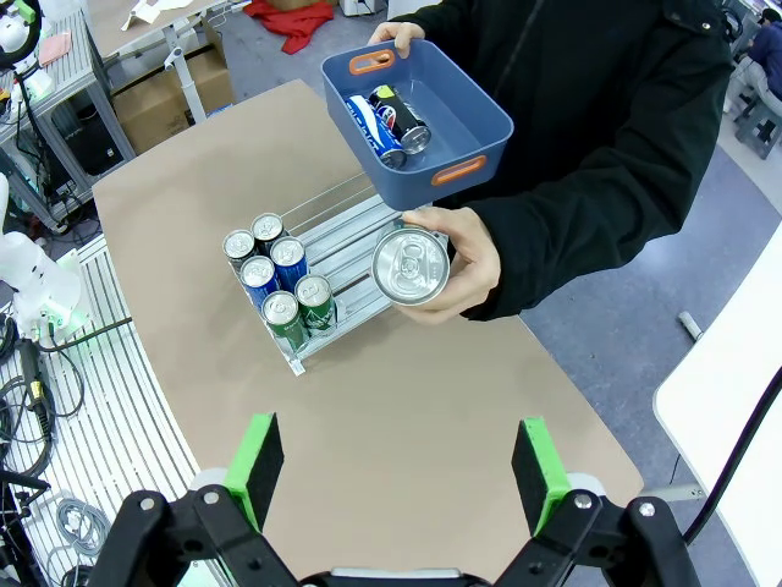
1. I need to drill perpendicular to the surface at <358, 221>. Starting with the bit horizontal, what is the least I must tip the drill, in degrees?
89
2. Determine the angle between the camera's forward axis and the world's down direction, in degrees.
26
